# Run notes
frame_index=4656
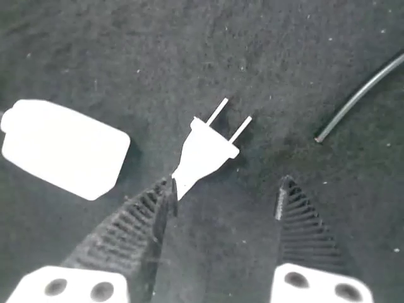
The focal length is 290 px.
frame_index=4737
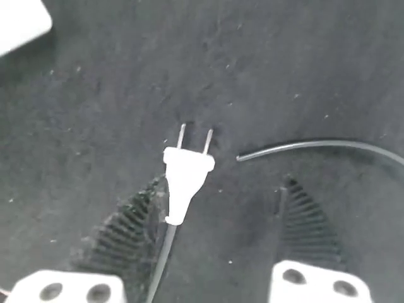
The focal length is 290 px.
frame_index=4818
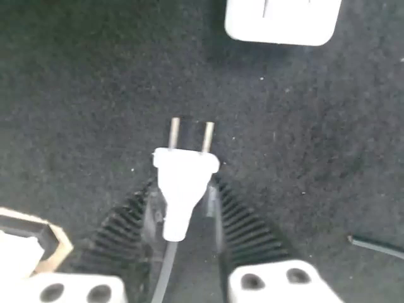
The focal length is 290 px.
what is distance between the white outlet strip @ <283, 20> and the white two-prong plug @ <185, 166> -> The actual distance between the white outlet strip @ <283, 20> and the white two-prong plug @ <185, 166> is close to 2.4 inches.
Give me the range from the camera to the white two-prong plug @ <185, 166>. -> Relative to the camera, the white two-prong plug @ <185, 166> sits at a depth of 4.5 inches.
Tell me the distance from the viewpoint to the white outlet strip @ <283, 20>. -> The image puts the white outlet strip @ <283, 20> at a depth of 3.2 inches.
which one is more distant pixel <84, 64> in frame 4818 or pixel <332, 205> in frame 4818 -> Of pixel <84, 64> in frame 4818 and pixel <332, 205> in frame 4818, the camera is farther from pixel <332, 205> in frame 4818.
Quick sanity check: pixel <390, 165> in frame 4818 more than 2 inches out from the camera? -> yes
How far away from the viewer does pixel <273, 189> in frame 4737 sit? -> Seen from the camera, pixel <273, 189> in frame 4737 lies at a depth of 6.0 inches.
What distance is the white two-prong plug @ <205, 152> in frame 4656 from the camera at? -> The range from the camera to the white two-prong plug @ <205, 152> in frame 4656 is 5.1 inches.
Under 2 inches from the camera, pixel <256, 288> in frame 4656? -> no
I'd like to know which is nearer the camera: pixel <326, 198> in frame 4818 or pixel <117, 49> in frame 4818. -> From the camera's viewpoint, the closer of pixel <326, 198> in frame 4818 and pixel <117, 49> in frame 4818 is pixel <117, 49> in frame 4818.
